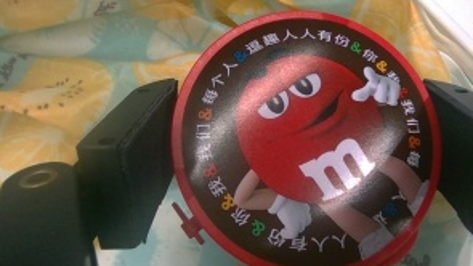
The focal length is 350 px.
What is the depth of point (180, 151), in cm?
8.5
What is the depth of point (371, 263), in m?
0.080
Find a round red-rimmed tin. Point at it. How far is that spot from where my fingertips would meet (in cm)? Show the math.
Where the fingertips would meet: pixel (305, 118), depth ≈ 11.2 cm
Round red-rimmed tin: pixel (308, 151), depth ≈ 8.6 cm
Ahead = object depth − fingertip depth = 8.6 − 11.2 = -2.6 cm
Right of the fingertips ≈ -0.1 cm
Down from the fingertips ≈ 0.8 cm
Total distance = √(ahead² + right² + down²) = √((-2.6)² + (-0.1)² + 0.8²) = 2.7 cm
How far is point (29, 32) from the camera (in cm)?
14.3
